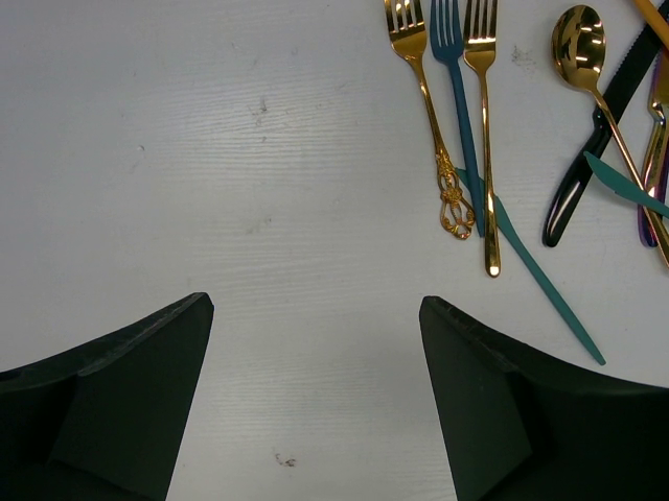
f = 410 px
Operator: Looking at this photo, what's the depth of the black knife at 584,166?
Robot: The camera is 29.7 centimeters from the black knife at 584,166.
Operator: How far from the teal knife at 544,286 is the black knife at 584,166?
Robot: Around 9.3 centimeters, point to point.
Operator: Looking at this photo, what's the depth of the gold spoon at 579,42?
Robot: Its depth is about 27.5 centimeters.
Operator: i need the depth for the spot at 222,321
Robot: It's roughly 31.4 centimeters from the lens.
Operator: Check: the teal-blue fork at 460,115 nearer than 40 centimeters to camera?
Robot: Yes
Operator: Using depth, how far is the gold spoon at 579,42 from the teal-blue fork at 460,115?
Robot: Around 8.9 centimeters, point to point.
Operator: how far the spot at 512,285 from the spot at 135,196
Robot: Straight line: 29.4 centimeters.
